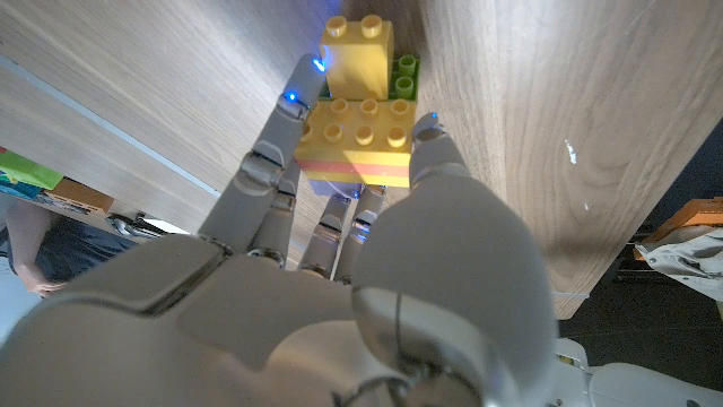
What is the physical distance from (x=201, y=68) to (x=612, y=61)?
250 mm

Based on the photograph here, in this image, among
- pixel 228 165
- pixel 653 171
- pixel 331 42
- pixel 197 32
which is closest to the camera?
pixel 331 42

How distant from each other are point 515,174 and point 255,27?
21.6 cm

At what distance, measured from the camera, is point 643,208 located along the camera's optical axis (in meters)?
0.218

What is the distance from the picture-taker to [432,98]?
0.544 feet

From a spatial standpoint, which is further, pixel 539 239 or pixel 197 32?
pixel 539 239

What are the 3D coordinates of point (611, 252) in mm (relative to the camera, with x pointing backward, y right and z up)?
(-289, 295, -46)

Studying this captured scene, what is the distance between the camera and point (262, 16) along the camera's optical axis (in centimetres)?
14.3

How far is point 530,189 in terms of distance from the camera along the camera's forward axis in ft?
0.732

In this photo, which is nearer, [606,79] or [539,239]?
[606,79]

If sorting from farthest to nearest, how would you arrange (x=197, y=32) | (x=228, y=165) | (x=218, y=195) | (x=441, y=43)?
(x=218, y=195) > (x=228, y=165) > (x=197, y=32) > (x=441, y=43)

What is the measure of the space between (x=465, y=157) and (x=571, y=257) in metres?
0.233

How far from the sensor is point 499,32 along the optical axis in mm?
127

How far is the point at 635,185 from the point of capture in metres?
0.197

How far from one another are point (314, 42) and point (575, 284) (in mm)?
477

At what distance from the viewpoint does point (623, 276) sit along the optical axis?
1.307m

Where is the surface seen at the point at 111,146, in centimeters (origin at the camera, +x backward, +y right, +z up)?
(-30.0, -29.4, 7.0)

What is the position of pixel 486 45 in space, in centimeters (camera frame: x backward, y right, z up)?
(-13.3, 6.9, 8.1)

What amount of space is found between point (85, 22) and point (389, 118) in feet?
0.708

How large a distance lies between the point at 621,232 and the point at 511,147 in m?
0.175

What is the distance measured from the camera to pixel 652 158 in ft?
0.567

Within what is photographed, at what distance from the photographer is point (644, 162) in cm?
17.6

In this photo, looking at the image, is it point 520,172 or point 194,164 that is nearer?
point 520,172
